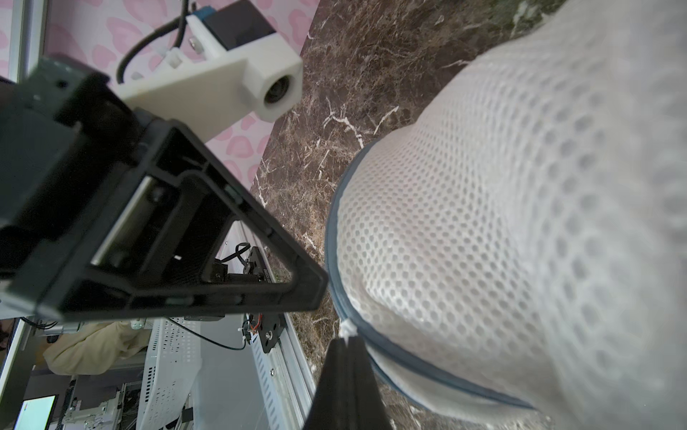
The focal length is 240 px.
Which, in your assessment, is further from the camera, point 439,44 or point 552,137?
point 439,44

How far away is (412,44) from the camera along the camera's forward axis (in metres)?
0.29

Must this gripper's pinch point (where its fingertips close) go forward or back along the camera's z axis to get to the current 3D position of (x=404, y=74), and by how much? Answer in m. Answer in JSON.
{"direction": "forward", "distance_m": 0.193}

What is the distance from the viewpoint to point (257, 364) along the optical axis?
0.42m

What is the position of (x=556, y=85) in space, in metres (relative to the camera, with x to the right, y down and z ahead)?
(0.048, -0.027, 0.054)

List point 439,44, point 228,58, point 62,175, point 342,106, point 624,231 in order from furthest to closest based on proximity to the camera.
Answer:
1. point 342,106
2. point 439,44
3. point 228,58
4. point 62,175
5. point 624,231

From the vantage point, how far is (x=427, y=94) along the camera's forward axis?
258 mm

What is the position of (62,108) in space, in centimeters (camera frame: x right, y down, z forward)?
(-7.7, -2.8, 6.6)

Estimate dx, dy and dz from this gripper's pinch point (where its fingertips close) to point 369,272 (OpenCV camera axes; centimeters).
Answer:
(1.1, -2.9, 0.2)

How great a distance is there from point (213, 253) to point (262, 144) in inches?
23.60

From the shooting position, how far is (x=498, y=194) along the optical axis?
7.0 centimetres

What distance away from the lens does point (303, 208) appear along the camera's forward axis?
1.347 ft

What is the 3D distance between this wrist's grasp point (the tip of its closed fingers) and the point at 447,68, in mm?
266

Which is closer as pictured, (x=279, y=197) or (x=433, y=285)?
(x=433, y=285)

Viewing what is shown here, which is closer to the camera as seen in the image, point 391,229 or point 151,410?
point 391,229

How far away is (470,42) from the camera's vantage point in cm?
23.1

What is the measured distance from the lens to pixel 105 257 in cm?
7.0

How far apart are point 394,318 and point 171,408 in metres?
0.87

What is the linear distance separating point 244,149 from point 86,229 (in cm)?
61.5

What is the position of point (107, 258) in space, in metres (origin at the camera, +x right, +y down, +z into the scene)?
(-0.068, 0.012, 0.070)

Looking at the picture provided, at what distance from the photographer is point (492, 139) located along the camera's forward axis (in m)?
0.07

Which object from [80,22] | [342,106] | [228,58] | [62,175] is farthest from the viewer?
[80,22]

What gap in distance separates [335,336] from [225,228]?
236 millimetres

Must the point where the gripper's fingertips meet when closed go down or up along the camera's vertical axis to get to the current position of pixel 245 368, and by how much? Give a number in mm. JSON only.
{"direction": "down", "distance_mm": 220}

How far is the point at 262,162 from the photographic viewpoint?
600 millimetres

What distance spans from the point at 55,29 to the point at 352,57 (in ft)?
1.65
